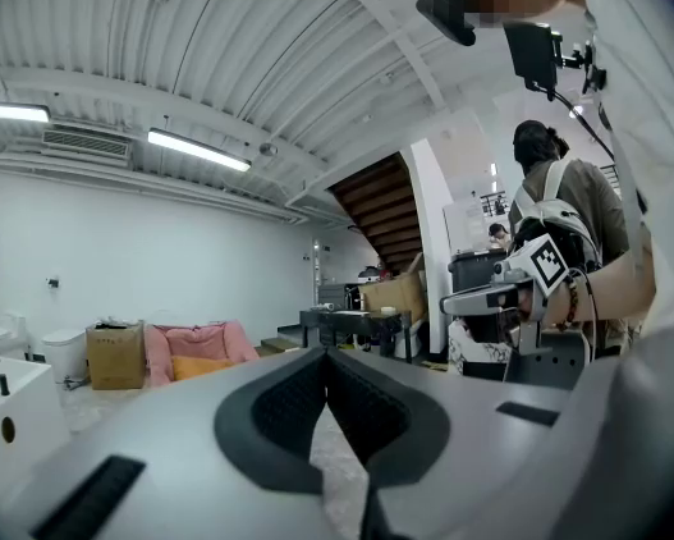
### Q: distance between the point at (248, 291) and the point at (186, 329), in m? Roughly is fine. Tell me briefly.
Close to 2.2 metres.

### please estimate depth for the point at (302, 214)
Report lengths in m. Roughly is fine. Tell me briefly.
The camera is 3.7 metres from the point at (302, 214).

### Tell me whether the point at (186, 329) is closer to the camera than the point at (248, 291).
Yes.

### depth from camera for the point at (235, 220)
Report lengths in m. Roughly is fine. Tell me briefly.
Estimated at 3.1 metres.

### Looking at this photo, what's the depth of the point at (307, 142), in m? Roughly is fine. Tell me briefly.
The point at (307, 142) sits about 2.1 metres away.

